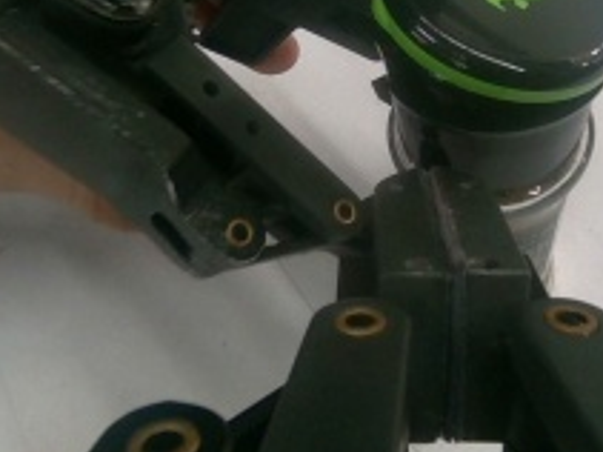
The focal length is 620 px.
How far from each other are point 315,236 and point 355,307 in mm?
38

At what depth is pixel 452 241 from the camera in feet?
0.261

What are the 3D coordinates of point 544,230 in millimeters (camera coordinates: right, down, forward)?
(47, 1, 115)

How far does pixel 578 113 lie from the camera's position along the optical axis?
95mm

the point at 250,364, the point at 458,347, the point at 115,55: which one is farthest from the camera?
the point at 250,364

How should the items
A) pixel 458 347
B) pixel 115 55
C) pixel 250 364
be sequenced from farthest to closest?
pixel 250 364
pixel 115 55
pixel 458 347

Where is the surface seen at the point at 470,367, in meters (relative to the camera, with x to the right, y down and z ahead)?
(0.021, 0.017, 0.076)

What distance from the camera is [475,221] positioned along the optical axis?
0.083 metres

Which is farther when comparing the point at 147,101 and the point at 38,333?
the point at 38,333

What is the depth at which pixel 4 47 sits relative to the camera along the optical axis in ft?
0.298

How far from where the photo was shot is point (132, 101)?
0.319 ft

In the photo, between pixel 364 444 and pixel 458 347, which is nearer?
pixel 364 444

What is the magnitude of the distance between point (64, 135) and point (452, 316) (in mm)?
68

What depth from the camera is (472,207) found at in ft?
0.281

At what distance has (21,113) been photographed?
0.341 ft

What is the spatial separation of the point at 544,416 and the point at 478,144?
3.9 centimetres

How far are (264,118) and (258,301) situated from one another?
0.100m

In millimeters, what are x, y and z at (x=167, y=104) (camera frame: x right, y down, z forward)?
(-23, -21, 108)

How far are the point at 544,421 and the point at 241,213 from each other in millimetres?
62

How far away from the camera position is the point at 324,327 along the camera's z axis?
2.72 inches

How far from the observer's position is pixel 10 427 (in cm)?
20.1

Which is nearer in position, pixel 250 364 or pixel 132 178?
pixel 132 178

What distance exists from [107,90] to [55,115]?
1.0 centimetres
